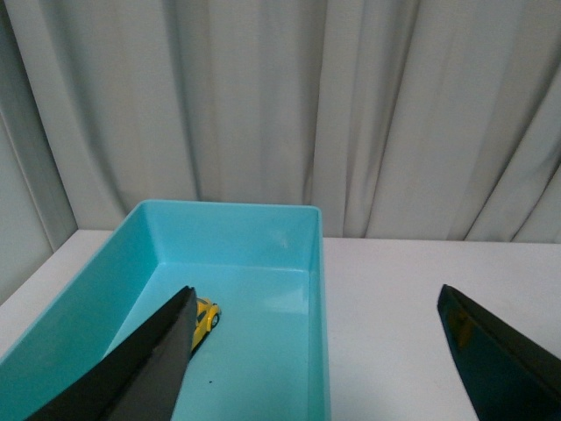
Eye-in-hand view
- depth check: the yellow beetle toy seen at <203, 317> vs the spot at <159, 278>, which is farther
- the spot at <159, 278>
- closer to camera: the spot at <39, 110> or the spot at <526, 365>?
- the spot at <526, 365>
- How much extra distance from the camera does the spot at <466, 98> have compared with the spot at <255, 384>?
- 79 millimeters
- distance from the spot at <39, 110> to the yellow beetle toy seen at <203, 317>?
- 345 millimeters
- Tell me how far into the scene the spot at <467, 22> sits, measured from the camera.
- 377 millimeters
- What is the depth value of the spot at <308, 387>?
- 343 millimeters
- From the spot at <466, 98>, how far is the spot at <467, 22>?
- 86 millimeters
